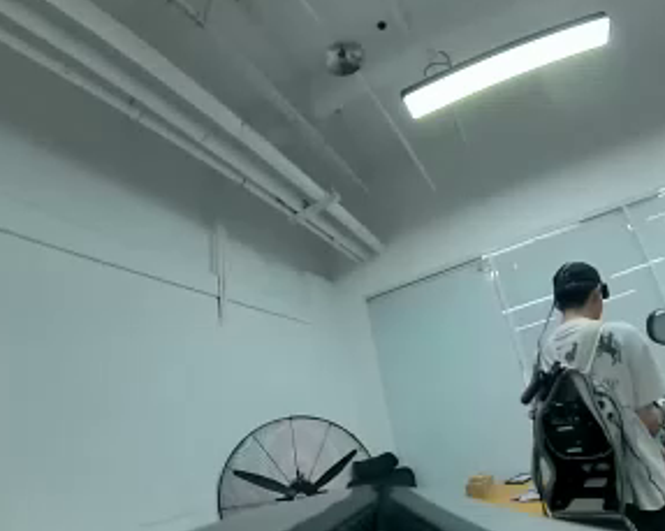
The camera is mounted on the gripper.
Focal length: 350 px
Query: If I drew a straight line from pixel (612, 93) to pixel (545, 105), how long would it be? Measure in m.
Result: 0.64 m.
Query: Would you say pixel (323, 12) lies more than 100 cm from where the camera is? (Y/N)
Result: Y.
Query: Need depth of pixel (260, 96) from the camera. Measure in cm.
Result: 260 cm.
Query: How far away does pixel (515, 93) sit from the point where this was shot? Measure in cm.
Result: 293 cm.
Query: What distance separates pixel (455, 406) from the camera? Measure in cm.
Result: 240 cm.
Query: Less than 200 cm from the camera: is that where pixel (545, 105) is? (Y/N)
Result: N.
